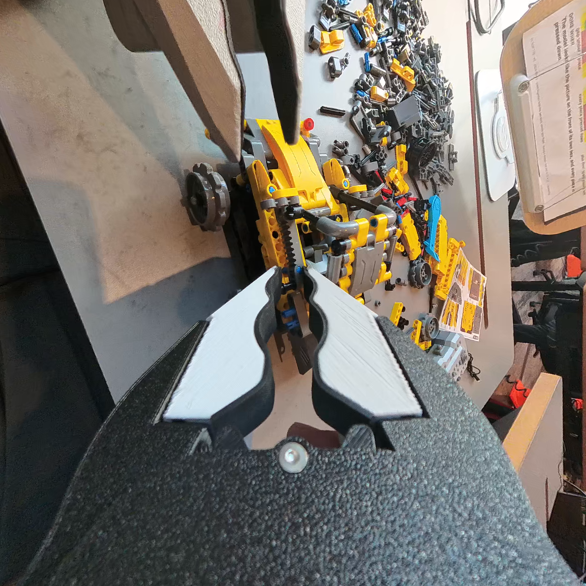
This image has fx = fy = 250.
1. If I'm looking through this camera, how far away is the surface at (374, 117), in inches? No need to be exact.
I'd say 11 inches.
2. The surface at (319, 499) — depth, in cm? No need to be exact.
Estimated at 5 centimeters.
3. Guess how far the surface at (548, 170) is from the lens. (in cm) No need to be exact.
The camera is 40 centimeters from the surface at (548, 170).
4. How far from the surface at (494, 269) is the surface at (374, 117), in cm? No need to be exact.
It comes to 44 centimeters.
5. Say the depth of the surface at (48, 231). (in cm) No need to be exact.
Looks like 13 centimeters.
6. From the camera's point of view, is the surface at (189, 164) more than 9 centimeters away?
Yes.
